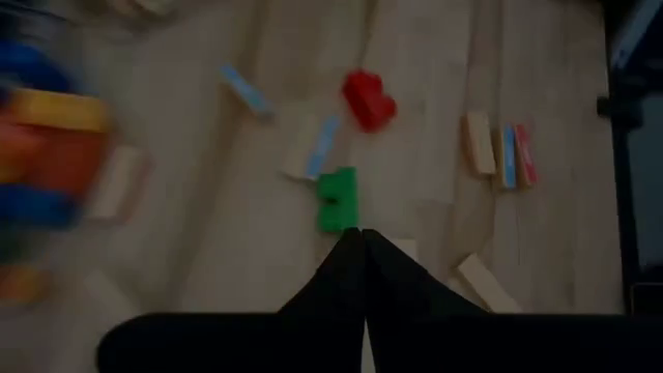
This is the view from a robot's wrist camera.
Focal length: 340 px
The image puts the spot at pixel 620,61 at a depth of 44.3 centimetres.
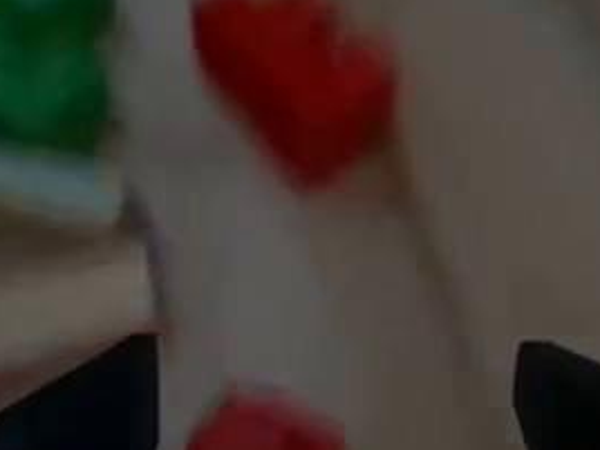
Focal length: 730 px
The image puts the spot at pixel 90,258 at a depth of 20.4 centimetres.
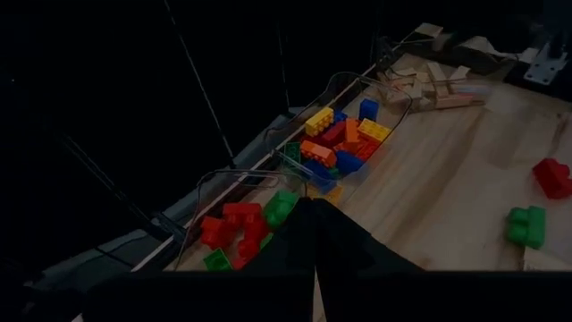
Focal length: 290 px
The image puts the spot at pixel 79,269 at a depth of 144.4 centimetres.
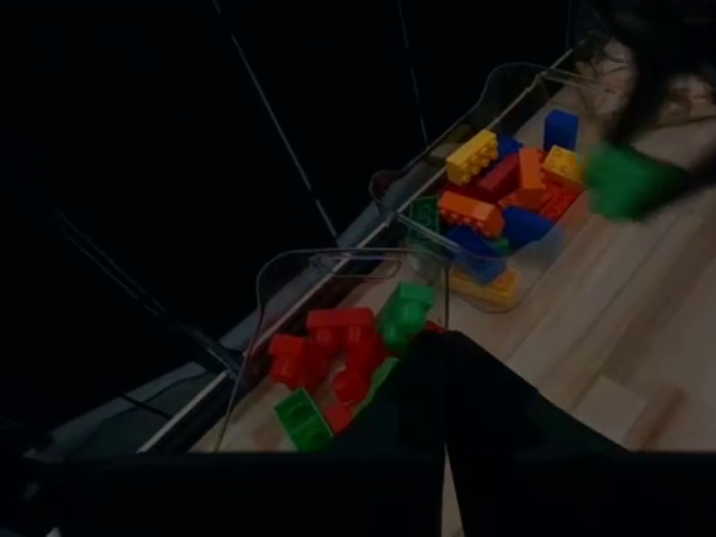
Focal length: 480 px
The image puts the spot at pixel 536,285 at a depth of 48.2 centimetres.
